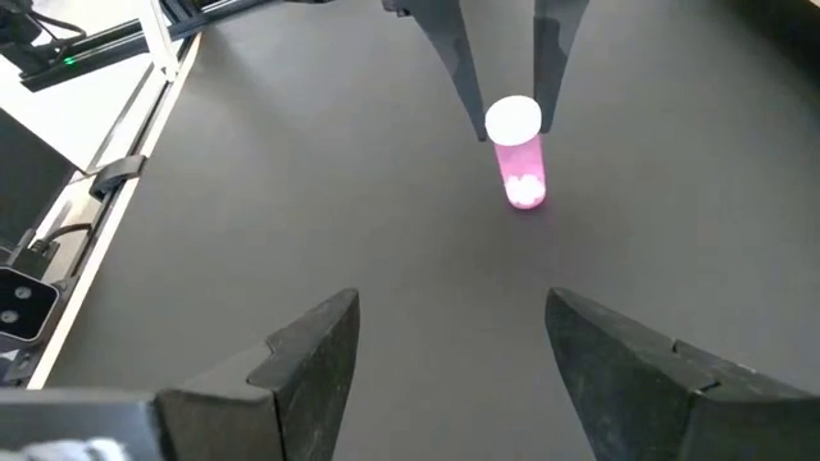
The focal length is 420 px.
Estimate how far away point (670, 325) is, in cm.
18.2
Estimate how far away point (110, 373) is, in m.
0.258
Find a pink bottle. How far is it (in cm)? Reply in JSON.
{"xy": [514, 114], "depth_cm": 20.0}
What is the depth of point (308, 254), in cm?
26.8
